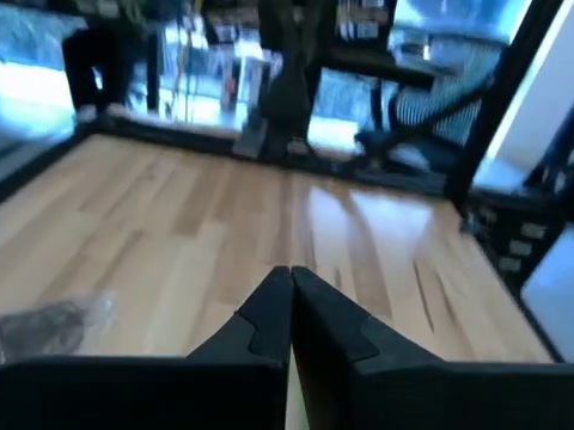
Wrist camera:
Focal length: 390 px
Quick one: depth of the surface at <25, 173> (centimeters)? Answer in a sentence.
Measured from the camera, the surface at <25, 173> is 55.4 centimeters away.

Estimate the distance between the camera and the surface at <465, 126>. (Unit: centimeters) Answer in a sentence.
The surface at <465, 126> lies at roughly 74.3 centimeters from the camera.

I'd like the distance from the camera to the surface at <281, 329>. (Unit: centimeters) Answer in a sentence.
The picture puts the surface at <281, 329> at a depth of 6.8 centimeters.

